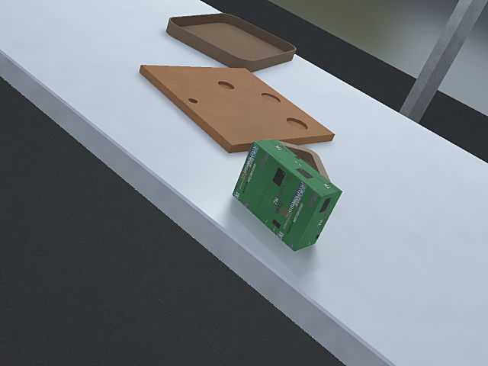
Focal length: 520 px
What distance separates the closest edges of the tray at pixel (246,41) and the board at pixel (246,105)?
10 millimeters
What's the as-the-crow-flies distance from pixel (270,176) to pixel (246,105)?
224 millimeters
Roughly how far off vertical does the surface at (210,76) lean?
90 deg
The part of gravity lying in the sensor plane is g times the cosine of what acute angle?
29 deg
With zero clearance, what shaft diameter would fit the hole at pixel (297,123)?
29 millimeters
